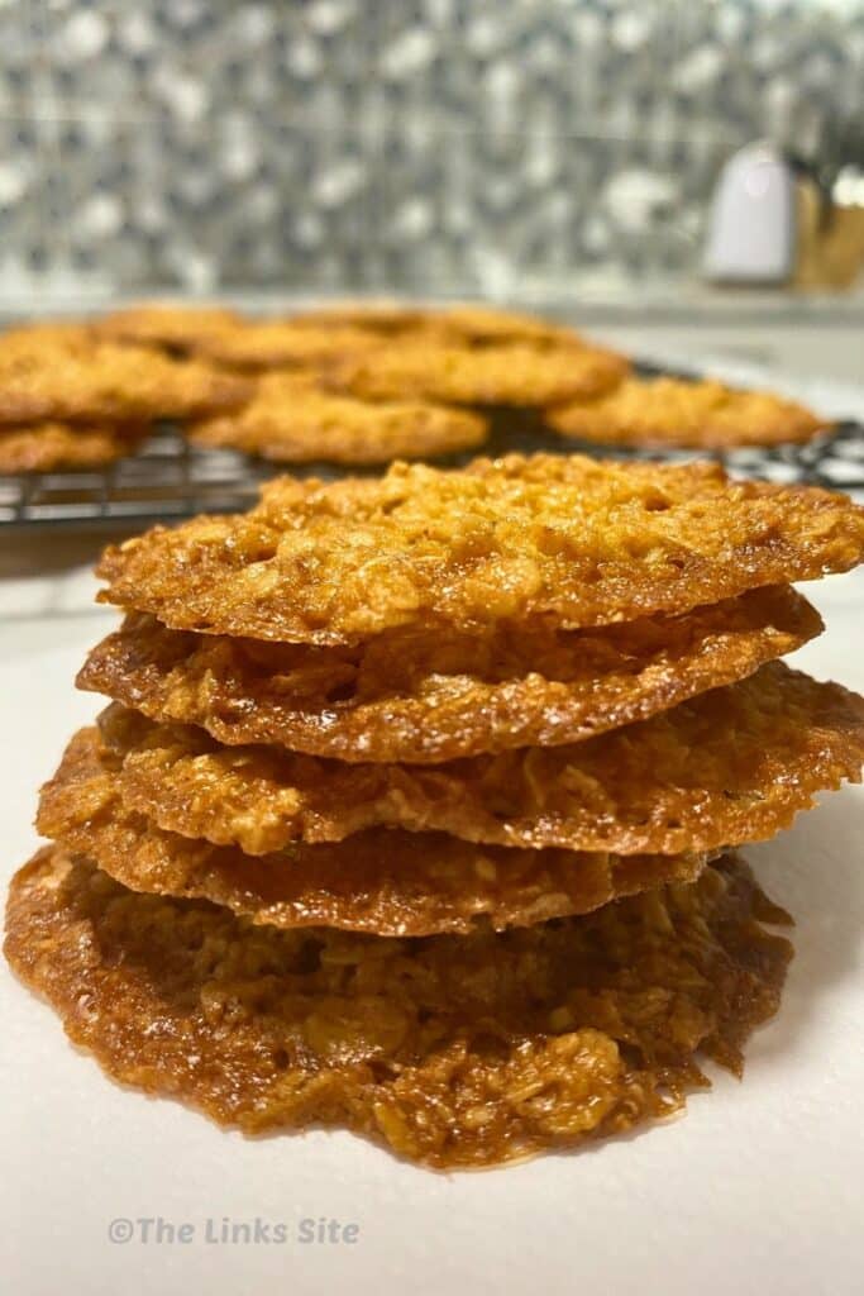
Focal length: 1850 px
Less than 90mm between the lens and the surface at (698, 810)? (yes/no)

No.

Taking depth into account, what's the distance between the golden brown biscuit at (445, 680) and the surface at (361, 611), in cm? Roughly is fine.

distance from the golden brown biscuit at (445, 680) to the surface at (361, 611) is roughly 1cm

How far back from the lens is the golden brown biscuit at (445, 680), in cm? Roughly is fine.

Seen from the camera, the golden brown biscuit at (445, 680) lies at a depth of 19cm.

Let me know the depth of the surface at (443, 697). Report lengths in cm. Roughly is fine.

Along the camera's viewing axis, the surface at (443, 697) is 19cm out.

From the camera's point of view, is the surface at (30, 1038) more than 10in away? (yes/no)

No.

